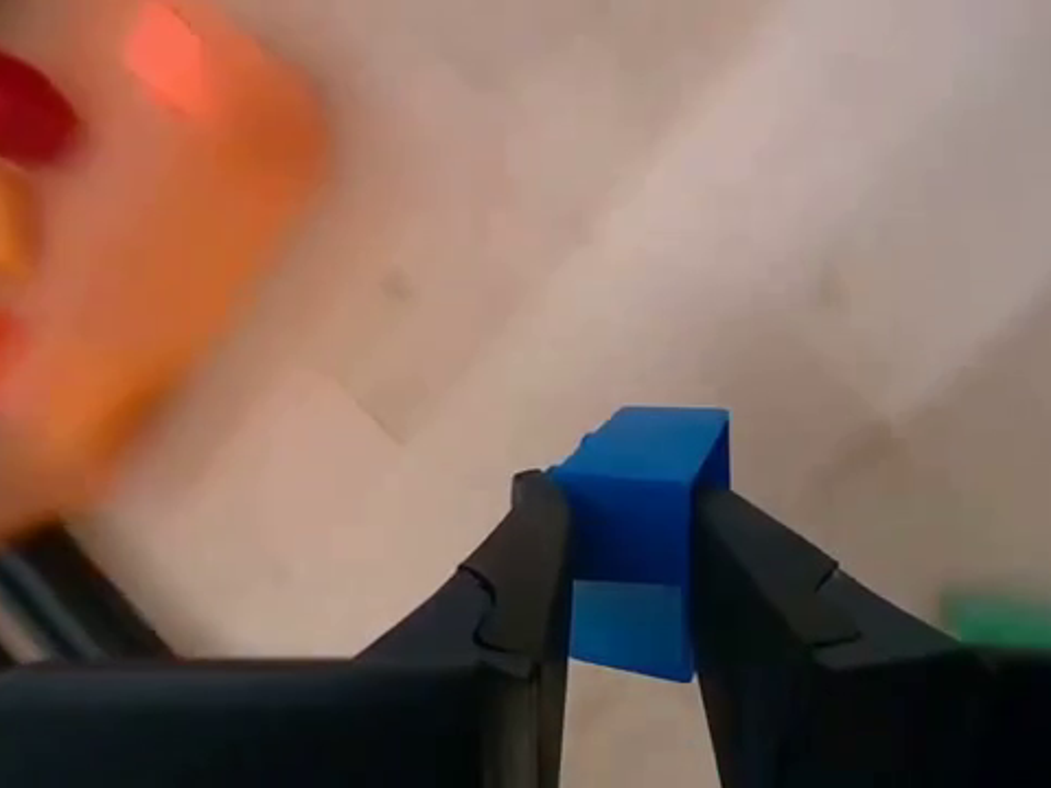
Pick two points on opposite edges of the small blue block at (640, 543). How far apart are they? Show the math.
Real size ≈ 4.3 cm
Endpoints: (640, 408), (640, 670)
Apparent size = 670 - 408 = 262 px
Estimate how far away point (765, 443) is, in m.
0.186
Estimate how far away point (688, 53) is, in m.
0.183
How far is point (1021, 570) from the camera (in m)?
0.173
